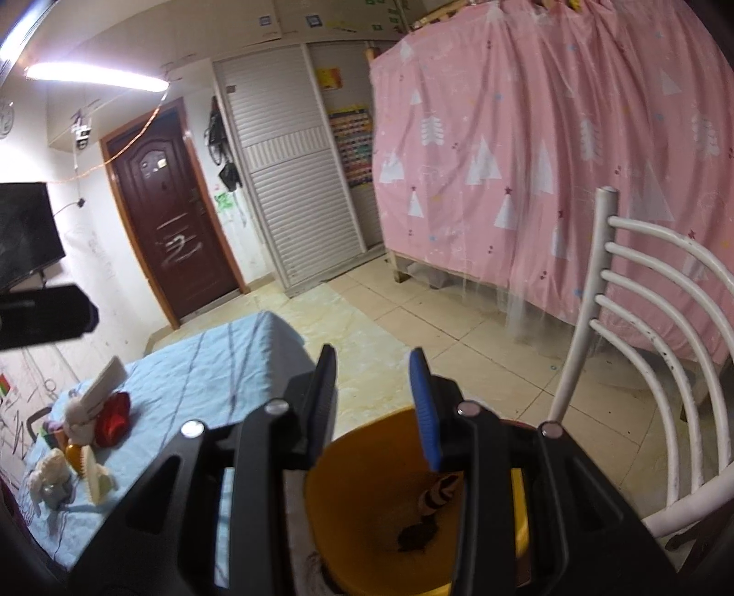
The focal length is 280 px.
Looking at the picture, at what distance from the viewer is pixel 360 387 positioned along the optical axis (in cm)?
121.4

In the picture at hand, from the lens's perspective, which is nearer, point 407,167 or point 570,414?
point 570,414

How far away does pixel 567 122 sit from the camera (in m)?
0.675

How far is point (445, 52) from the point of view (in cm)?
95.6

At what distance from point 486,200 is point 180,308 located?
2.720 m

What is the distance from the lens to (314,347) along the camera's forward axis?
1.557 meters

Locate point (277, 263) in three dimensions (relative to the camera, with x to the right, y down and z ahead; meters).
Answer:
(-0.722, -0.195, 2.072)

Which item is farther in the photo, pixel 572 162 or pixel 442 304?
pixel 442 304

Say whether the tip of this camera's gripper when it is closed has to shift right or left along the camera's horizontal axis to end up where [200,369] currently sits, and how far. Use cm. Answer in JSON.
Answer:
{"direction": "left", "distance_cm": 21.0}

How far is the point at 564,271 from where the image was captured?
85.8cm

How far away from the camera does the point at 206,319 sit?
2.299 meters

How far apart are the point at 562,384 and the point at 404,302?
1382 millimetres

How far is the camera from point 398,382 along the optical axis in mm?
1190

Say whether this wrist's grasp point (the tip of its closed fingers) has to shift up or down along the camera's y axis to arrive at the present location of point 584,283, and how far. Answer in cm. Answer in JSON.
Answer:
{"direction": "up", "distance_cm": 5.6}

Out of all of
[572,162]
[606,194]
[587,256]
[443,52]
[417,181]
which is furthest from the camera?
[417,181]

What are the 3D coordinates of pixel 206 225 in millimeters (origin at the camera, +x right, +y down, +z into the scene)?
(-1559, -601, 2294)

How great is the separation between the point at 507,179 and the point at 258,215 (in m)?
1.644

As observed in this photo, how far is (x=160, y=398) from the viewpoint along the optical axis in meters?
0.252

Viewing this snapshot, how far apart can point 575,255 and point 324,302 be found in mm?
1607

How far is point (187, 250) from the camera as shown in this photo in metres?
2.242

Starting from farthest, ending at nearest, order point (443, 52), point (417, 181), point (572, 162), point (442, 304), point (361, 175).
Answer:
point (361, 175) > point (442, 304) > point (417, 181) > point (443, 52) > point (572, 162)

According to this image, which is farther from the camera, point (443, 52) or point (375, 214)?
point (375, 214)

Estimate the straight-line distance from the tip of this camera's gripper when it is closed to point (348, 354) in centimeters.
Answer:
134.9

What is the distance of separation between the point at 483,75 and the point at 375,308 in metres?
1.431

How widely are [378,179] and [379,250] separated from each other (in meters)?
0.881

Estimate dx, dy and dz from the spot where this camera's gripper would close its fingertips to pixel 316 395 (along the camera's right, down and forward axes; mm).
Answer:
(-19, -2, -44)

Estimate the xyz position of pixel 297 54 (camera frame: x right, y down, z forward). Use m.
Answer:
(-0.590, -1.851, 1.594)
